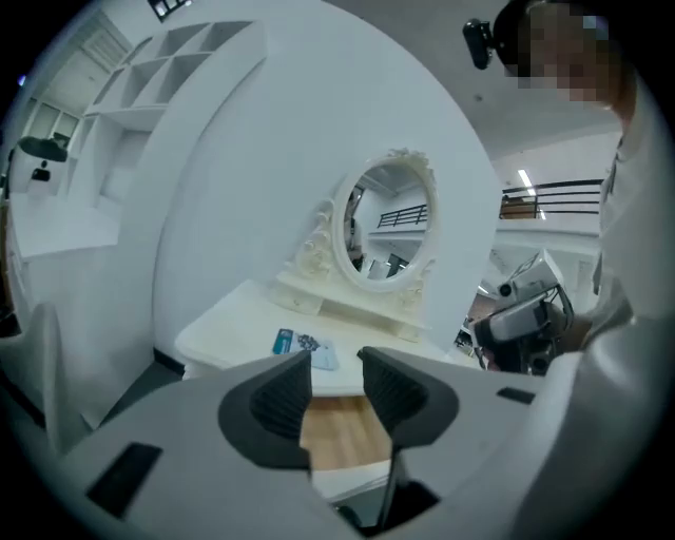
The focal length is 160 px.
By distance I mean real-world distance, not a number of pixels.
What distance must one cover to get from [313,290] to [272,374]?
0.481 meters

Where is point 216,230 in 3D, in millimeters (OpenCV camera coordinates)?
(-507, -170, 573)

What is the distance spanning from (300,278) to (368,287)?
302 mm

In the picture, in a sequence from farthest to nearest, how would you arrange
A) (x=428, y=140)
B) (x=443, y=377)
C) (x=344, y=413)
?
1. (x=428, y=140)
2. (x=344, y=413)
3. (x=443, y=377)

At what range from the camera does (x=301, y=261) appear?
61.6cm

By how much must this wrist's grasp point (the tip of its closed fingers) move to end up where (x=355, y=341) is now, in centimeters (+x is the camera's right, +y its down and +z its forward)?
(5.6, 17.9, 38.4)

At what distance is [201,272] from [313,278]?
50.5 cm

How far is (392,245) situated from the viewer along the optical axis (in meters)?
0.767

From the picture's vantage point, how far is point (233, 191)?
0.562 metres

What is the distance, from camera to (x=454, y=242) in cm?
80.2

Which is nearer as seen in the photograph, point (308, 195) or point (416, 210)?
point (308, 195)

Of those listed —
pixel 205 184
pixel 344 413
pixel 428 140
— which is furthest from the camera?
pixel 428 140

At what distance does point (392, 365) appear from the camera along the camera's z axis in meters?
0.067

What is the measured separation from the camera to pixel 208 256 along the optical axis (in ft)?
1.903

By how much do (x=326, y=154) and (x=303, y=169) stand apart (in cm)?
12.3

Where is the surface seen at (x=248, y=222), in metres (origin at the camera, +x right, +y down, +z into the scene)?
(-0.366, -0.202, 0.599)

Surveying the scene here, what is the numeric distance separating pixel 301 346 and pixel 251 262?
443 millimetres

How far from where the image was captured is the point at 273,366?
7.1 cm

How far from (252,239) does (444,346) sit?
1343mm

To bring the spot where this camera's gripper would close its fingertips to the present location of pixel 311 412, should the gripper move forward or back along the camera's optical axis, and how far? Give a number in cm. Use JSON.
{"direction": "forward", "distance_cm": 19.6}

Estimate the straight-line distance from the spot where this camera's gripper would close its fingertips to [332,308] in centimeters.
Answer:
54.4

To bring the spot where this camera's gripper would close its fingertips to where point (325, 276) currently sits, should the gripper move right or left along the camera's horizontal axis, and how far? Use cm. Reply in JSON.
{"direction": "left", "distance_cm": 5.3}

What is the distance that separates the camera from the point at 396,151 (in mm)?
596

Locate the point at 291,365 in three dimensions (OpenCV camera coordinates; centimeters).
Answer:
(-2.3, 4.9, 7.4)

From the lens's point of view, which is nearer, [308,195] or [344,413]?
[344,413]

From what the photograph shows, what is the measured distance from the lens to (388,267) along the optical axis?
76.9 cm
